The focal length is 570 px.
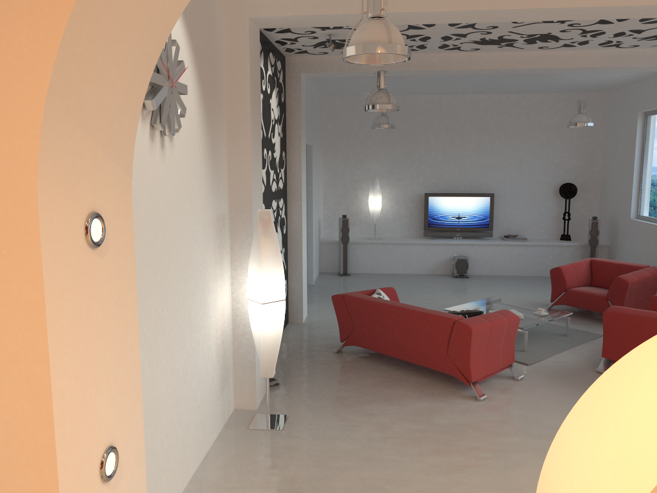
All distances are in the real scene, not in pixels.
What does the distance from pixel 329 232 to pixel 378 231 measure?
1.03 meters

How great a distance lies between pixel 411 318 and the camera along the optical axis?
218 inches

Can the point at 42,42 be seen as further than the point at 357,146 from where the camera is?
No

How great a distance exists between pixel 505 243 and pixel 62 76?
10405 millimetres

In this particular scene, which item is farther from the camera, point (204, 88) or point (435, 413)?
point (435, 413)

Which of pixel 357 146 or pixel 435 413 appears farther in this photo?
pixel 357 146

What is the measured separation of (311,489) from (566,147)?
9510 millimetres

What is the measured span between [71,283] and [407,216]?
1048 cm

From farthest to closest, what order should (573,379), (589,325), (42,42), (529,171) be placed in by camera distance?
(529,171), (589,325), (573,379), (42,42)

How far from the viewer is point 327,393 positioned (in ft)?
17.6

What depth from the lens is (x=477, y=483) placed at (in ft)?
12.6

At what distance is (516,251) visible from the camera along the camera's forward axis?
11.0 metres

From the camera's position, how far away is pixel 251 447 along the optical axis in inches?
171

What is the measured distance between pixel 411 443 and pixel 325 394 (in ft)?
3.81

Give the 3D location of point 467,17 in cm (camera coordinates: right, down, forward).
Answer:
(112, -184, 458)

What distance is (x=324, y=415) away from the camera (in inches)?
192

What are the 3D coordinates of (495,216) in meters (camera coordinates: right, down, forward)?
(3.38, -0.60, 11.51)

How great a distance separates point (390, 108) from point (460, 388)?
9.51ft

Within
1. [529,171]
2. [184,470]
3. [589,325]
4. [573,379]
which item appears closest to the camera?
[184,470]

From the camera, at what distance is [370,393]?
211 inches

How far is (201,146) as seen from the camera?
4.04 metres

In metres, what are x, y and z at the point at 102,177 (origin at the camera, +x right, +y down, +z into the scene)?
(-0.65, -0.20, 1.63)

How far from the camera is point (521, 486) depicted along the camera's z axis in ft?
12.5
